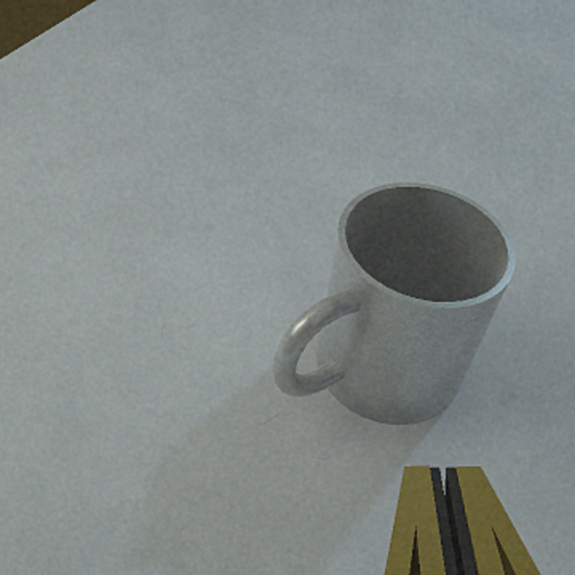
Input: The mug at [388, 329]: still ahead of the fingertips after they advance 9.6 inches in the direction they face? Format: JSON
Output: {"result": false}
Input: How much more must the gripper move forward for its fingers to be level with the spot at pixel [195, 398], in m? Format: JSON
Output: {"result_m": 0.19}
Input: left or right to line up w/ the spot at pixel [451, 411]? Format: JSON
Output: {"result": "right"}
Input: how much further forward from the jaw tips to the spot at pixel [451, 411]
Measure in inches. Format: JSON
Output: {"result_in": 8}
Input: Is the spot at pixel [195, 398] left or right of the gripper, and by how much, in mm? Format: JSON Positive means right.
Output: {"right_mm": -94}
